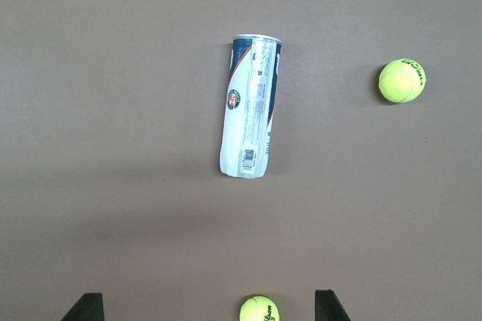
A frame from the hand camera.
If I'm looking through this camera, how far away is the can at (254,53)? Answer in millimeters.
It's 504 mm away.

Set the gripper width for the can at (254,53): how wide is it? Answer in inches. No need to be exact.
Around 3 in across.

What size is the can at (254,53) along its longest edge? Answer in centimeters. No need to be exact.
It comes to about 21 cm.

